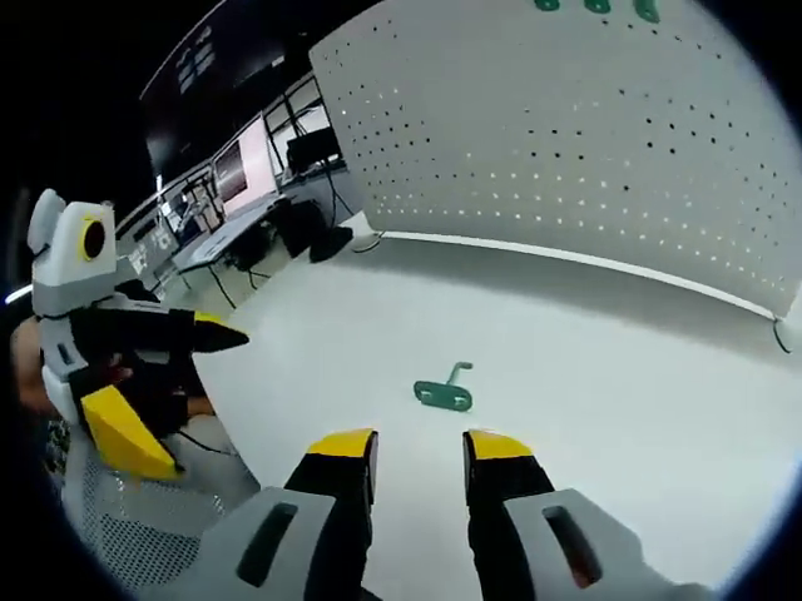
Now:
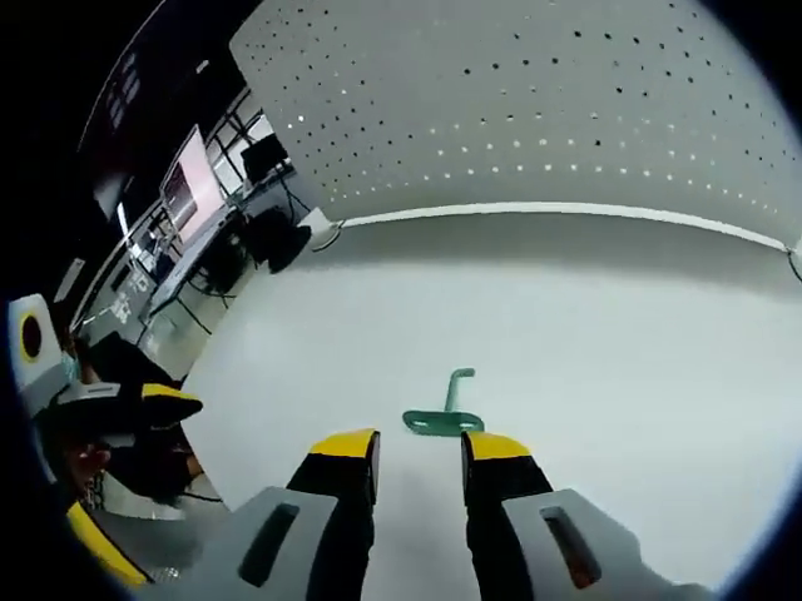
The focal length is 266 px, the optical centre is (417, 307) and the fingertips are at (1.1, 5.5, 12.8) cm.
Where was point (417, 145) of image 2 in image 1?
[459, 184]
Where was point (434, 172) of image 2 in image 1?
[469, 208]
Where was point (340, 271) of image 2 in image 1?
[374, 273]
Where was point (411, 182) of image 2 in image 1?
[450, 212]
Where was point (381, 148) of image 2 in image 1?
[429, 179]
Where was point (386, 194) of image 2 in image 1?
[426, 218]
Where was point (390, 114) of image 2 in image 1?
[441, 154]
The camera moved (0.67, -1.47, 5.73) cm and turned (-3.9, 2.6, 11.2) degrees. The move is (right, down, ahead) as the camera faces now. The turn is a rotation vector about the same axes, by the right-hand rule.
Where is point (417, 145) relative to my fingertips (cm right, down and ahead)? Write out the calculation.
In image 1: (459, 184)
Lens distortion: too large to triangulate
Estimated depth ≈ 23.7 cm
Right of the camera ≈ 0.1 cm
Down from the camera ≈ -16.7 cm
Offset = (right, down, depth) - fingertips = (0.1, -16.7, 23.7) - (1.1, 5.5, 12.8) = (-1.0, -22.2, 10.9) cm
Would the fingertips close on that exact spot? no
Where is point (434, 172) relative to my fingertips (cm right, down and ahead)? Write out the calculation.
In image 1: (469, 208)
Lens distortion: small
Without the rotation = (469, 208) rotated by (3.9, -2.6, -11.2) degrees = (436, 180)
Disparity in y = 180 - 172 = 8 px, too small to triangulate
Estimated depth ≈ 25.7 cm
Right of the camera ≈ 1.8 cm
Down from the camera ≈ -14.5 cm
Offset = (right, down, depth) - fingertips = (1.8, -14.5, 25.7) - (1.1, 5.5, 12.8) = (0.7, -20.0, 12.9) cm
Would the fingertips close on that exact spot? no
